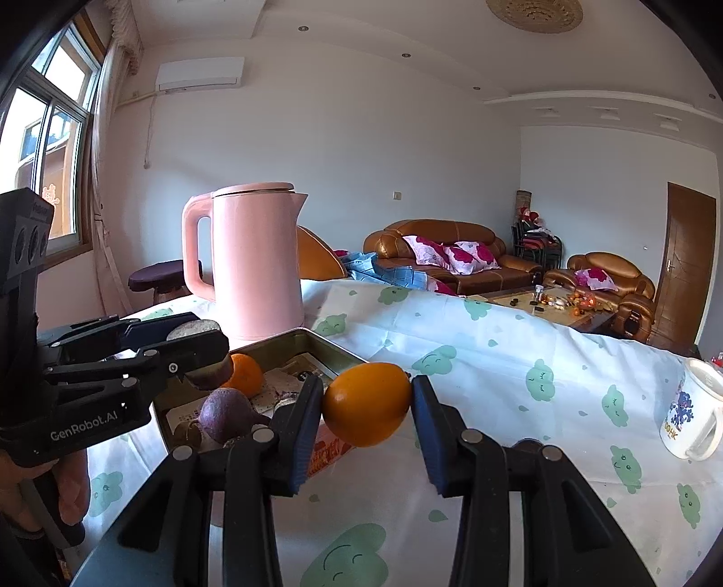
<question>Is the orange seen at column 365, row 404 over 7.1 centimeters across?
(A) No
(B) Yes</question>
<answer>A</answer>
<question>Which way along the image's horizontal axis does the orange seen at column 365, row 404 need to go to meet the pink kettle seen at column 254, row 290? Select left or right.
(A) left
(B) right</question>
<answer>A</answer>
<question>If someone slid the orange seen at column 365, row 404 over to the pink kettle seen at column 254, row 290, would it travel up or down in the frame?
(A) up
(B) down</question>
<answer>A</answer>
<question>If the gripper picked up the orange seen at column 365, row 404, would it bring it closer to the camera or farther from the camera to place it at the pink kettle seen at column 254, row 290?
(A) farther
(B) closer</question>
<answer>A</answer>
